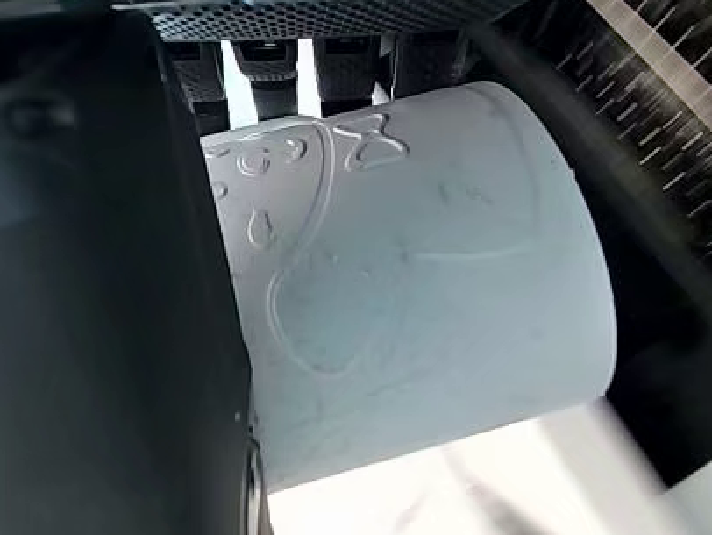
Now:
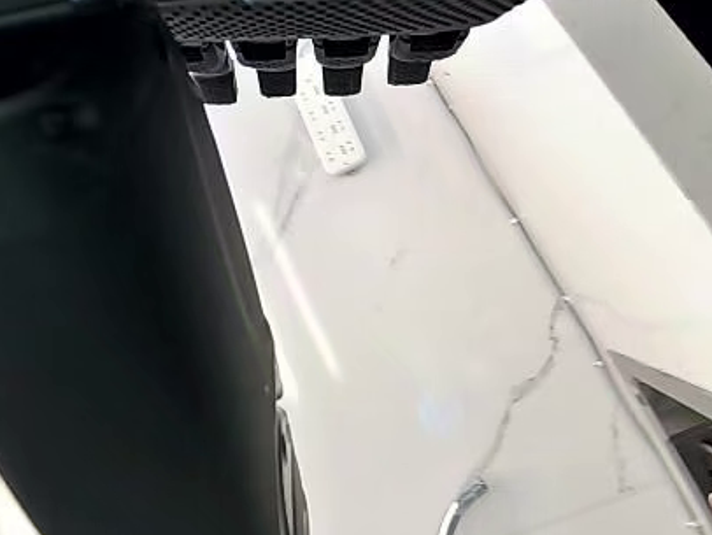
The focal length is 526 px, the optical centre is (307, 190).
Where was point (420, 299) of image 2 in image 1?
hidden
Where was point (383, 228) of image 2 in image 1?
hidden
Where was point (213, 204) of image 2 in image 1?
on the gripper
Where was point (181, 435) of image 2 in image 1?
on the gripper
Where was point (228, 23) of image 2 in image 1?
on the gripper
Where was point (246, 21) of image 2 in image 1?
on the gripper
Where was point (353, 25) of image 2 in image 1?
on the gripper
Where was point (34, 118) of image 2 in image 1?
on the gripper
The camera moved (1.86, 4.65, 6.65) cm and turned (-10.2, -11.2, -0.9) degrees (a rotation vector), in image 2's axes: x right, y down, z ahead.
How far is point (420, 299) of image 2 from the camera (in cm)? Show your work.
Same point in image 1: hidden, so can't triangulate
Depth ~ 78.7 cm
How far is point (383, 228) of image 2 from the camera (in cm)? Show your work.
Same point in image 1: hidden, so can't triangulate
Depth ~ 82.7 cm
